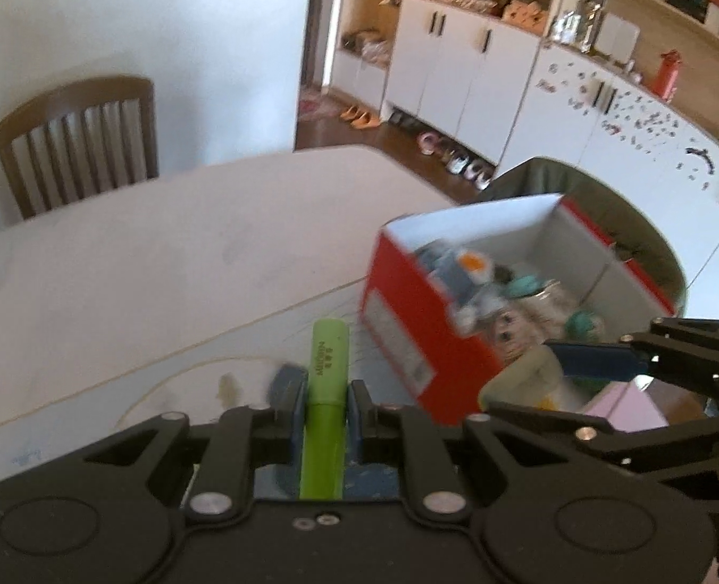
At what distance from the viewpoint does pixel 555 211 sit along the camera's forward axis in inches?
17.75

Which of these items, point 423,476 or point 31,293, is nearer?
point 423,476

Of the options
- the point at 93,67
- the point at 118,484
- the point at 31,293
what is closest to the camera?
the point at 118,484

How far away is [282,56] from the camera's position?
112.2 cm

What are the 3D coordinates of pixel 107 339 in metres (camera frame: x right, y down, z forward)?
(-0.232, 0.044, 0.312)

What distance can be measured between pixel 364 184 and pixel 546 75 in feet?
5.44

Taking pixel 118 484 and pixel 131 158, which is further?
pixel 131 158

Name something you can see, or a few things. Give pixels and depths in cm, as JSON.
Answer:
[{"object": "table", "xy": [125, 275], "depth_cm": 36.8}]

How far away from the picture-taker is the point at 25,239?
1.213ft

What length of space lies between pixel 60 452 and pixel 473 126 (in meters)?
2.31

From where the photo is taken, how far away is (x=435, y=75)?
6.948 ft

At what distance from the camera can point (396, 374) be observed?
35.1 centimetres

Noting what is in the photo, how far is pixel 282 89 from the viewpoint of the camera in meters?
1.22

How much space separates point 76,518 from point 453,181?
237.4 centimetres

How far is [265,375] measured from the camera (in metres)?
0.33

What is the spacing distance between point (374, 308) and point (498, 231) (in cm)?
17.3

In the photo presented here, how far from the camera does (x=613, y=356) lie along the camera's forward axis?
156mm

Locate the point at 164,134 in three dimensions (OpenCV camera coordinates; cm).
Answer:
(-59.7, -49.3, 105.6)
